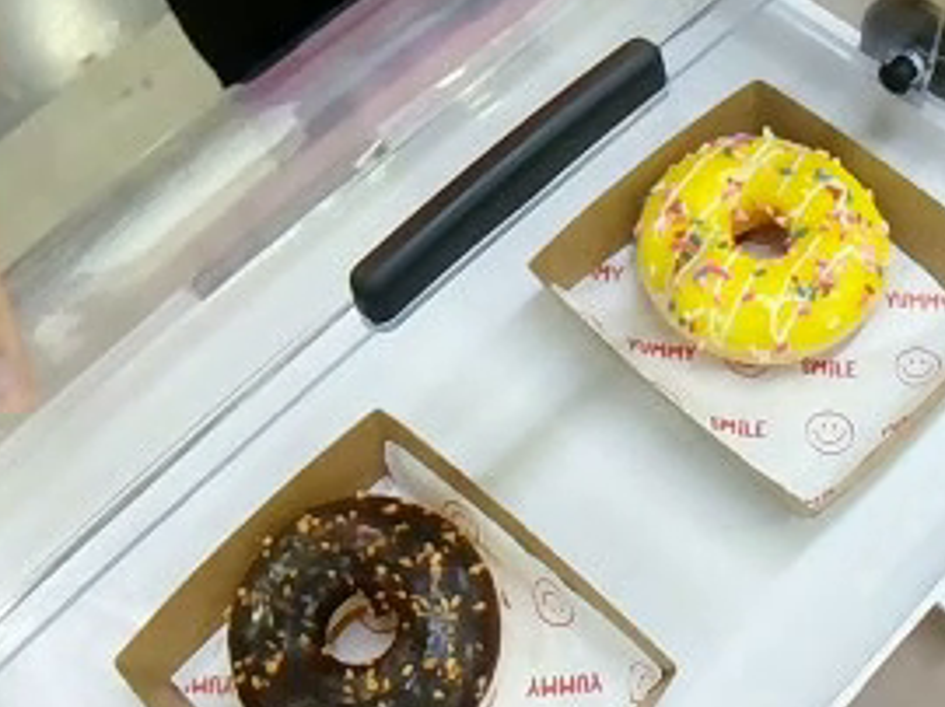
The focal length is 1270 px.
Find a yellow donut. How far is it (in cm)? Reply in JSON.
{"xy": [750, 306], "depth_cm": 44.8}
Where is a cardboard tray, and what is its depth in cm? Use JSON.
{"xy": [351, 463], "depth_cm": 43.8}
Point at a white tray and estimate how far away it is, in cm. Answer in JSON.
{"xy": [771, 603], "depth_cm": 43.1}
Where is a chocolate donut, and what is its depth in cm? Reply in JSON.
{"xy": [393, 551], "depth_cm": 40.6}
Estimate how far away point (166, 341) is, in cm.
28.4
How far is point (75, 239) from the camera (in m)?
0.306
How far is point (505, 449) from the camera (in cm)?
45.9
